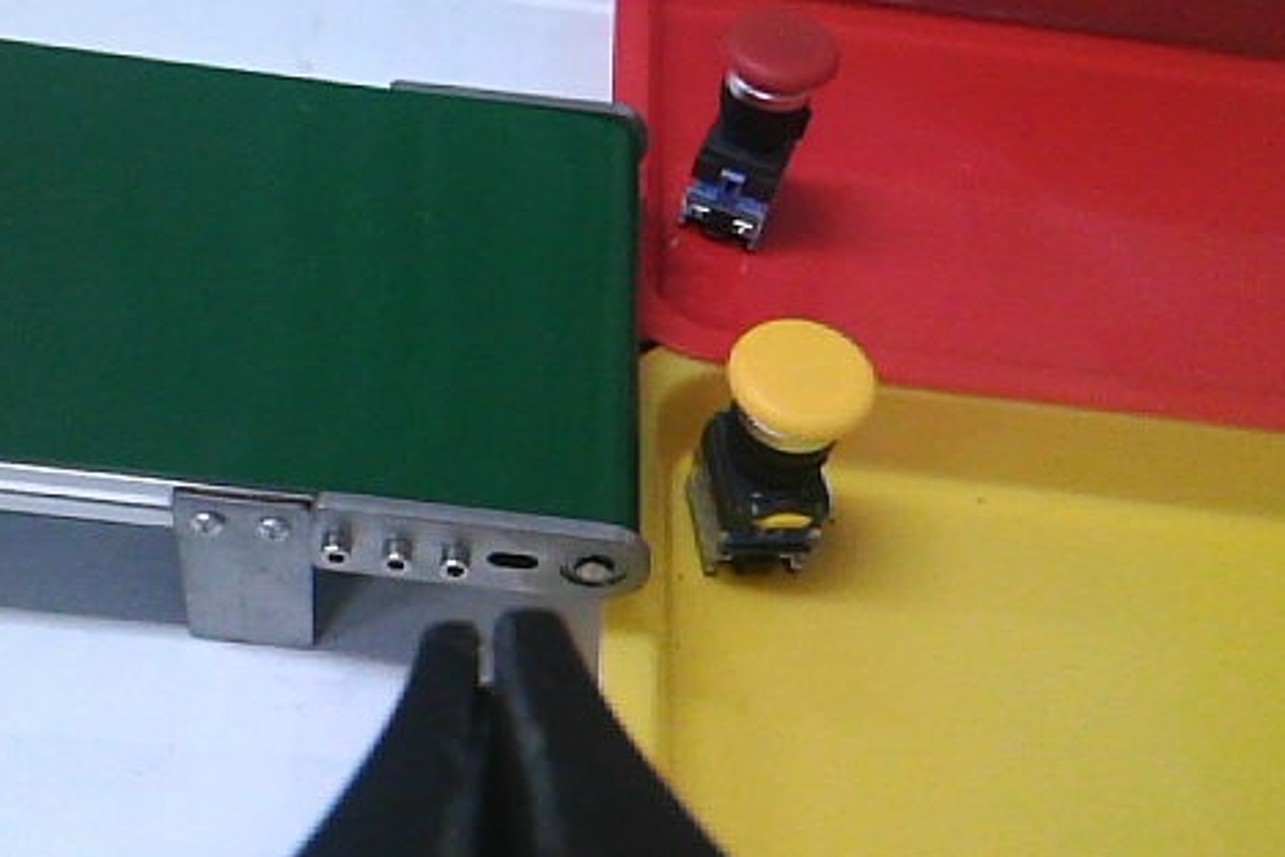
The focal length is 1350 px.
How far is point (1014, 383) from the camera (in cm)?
40.9
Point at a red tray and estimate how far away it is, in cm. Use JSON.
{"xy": [1083, 174], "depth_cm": 52.2}
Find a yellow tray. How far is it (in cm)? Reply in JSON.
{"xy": [1039, 743], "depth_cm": 36.7}
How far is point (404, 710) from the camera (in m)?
0.095
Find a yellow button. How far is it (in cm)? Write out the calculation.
Position in the image: (803, 380)
Edge pixels: (761, 324), (841, 436)
Size in the image = √((841 − 761)² + (436 − 324)²) = 138 px
True size ≈ 3.6 cm
Depth = focal length × true size ÷ size in the image = 1350 × 3.6 ÷ 138 = 35.2 cm
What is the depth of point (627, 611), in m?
0.351
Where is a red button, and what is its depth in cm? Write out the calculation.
Position in the image: (783, 56)
Edge pixels: (728, 53), (838, 53)
Size in the image = 838 − 728 = 110 px
True size ≈ 3.5 cm
Depth = focal length × true size ÷ size in the image = 1350 × 3.5 ÷ 110 = 43.0 cm
